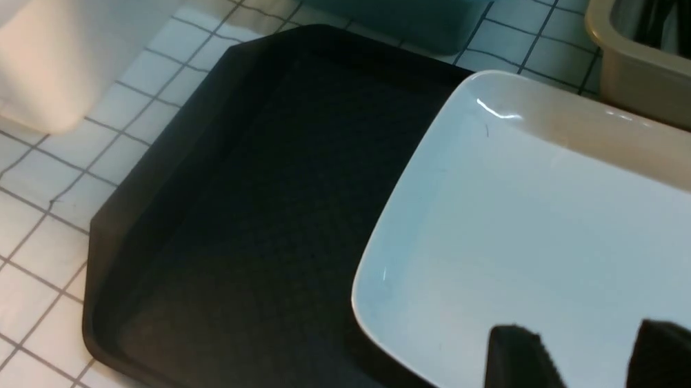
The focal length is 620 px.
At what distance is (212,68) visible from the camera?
48.4cm

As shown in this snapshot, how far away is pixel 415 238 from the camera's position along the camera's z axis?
405 millimetres

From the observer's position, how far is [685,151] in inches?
16.80

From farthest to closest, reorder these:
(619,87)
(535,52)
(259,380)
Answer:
1. (535,52)
2. (619,87)
3. (259,380)

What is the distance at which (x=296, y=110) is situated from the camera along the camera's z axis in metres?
0.47

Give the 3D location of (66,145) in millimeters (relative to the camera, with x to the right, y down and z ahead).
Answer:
(-202, -35, 458)

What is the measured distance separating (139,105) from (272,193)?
0.13 m

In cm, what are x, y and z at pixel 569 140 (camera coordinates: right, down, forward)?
(16.0, -3.8, 44.8)

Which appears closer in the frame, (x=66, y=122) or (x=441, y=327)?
(x=441, y=327)

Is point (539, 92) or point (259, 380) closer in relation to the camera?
point (259, 380)

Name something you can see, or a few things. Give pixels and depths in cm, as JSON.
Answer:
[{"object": "plate", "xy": [554, 225], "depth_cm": 41.3}]

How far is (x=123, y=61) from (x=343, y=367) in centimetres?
29.3

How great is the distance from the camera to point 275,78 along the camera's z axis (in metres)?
0.48

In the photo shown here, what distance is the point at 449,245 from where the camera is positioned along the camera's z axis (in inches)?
15.97

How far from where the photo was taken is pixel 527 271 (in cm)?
39.5

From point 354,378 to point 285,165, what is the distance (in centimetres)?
16.0

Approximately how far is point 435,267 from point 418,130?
11.3 centimetres

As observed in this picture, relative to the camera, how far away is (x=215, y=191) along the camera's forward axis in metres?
0.43
